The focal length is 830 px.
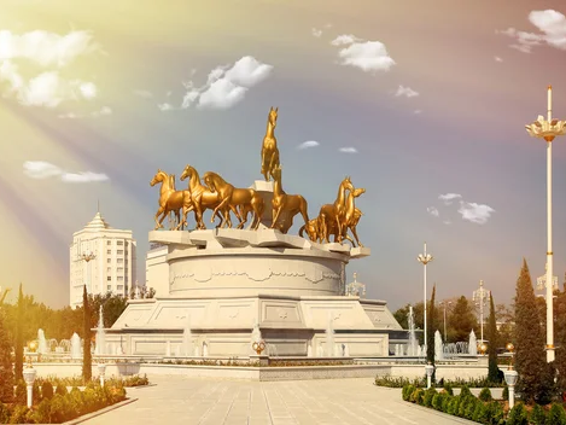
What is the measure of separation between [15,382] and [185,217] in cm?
3063

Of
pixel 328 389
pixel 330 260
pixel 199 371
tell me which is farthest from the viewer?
pixel 330 260

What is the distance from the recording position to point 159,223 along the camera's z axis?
5585cm

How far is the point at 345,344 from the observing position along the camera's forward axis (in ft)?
164

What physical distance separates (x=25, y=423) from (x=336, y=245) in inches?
1561

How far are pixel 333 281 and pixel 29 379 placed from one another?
38059mm

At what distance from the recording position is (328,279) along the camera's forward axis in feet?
184

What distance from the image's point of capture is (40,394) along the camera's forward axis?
76.0 ft

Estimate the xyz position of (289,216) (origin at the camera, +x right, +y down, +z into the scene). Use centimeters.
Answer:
(41, 29, 5688)

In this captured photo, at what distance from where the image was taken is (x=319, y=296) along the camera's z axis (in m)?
53.8

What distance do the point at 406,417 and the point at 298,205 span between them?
35864 millimetres

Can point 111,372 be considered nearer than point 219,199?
Yes

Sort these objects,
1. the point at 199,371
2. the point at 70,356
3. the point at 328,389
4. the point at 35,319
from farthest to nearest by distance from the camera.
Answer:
the point at 35,319, the point at 70,356, the point at 199,371, the point at 328,389

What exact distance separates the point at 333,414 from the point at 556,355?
6191mm

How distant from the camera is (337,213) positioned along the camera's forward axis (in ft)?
190

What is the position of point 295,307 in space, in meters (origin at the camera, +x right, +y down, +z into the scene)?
(0.75, 5.88, 51.29)

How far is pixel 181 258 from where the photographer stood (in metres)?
55.2

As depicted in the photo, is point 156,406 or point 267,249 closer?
point 156,406

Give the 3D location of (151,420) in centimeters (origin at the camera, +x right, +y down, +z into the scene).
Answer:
(-318, 503, 1990)

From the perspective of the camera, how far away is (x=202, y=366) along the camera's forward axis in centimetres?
3654

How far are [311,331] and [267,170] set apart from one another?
38.9ft

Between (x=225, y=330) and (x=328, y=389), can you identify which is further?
(x=225, y=330)

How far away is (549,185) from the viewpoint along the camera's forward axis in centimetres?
2835
